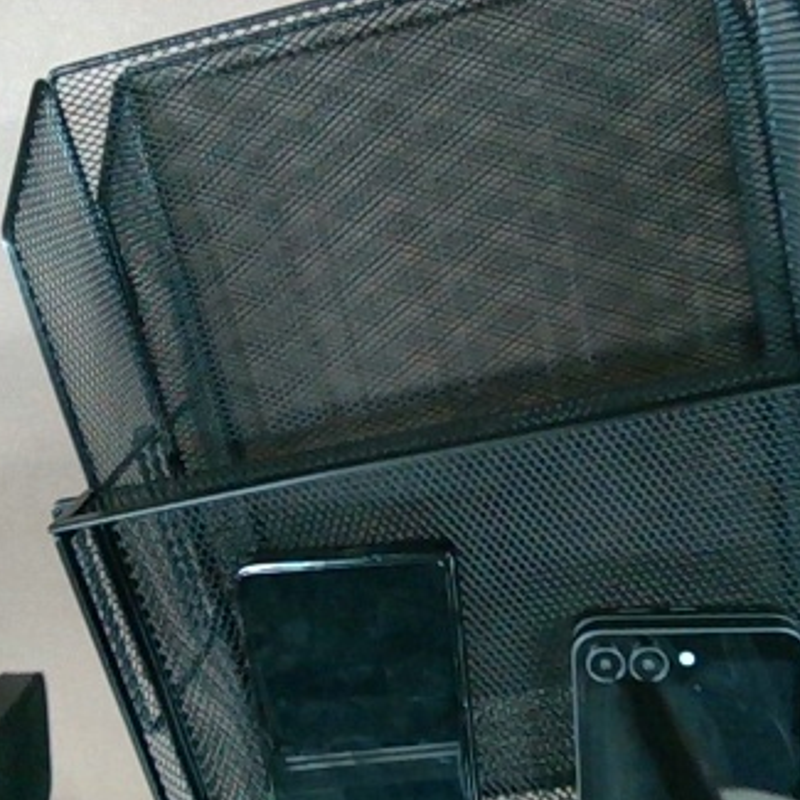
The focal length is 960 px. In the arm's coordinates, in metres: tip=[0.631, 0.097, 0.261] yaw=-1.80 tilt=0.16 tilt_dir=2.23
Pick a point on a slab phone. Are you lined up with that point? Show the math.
Slab phone: at (358, 747)
Where the gripper would land: (398, 474)
Gap right in the picture ≈ -0.016 m
Gap up in the picture ≈ -0.105 m
Picture right, in the arm's axes = (cos(yaw), sin(yaw)) = (cos(-1.80), sin(-1.80)) = (-0.227, -0.974)
Picture up, in the arm's axes = (-sin(yaw), cos(yaw)) = (0.974, -0.227)
Move = gap right × picture right + gap up × picture up = -0.016 × (-0.227, -0.974) + (-0.105) × (0.974, -0.227) = (-0.099, 0.039) m
New position = tip + move = (0.631, 0.097) + (-0.099, 0.039) = (0.532, 0.136) m
Distance to move = √((-0.099)² + 0.039²) = 0.106 m
Lined up (within 0.02 m)? 0.106 ≥ 0.02, so no
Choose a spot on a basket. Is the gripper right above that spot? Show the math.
Basket: at (444, 254)
Where the gripper would land: (398, 474)
Gap right in the picture ≈ 0.006 m
Gap up in the picture ≈ 0.041 m
Picture right, in the arm's axes = (cos(yaw), sin(yaw)) = (cos(-1.80), sin(-1.80)) = (-0.227, -0.974)
Picture up, in the arm's axes = (-sin(yaw), cos(yaw)) = (0.974, -0.227)
Move = gap right × picture right + gap up × picture up = 0.006 × (-0.227, -0.974) + 0.041 × (0.974, -0.227) = (0.039, -0.015) m
New position = tip + move = (0.631, 0.097) + (0.039, -0.015) = (0.670, 0.082) m
Distance to move = √(0.039² + (-0.015)²) = 0.042 m
Lined up (within 0.02 m)? 0.042 ≥ 0.02, so no
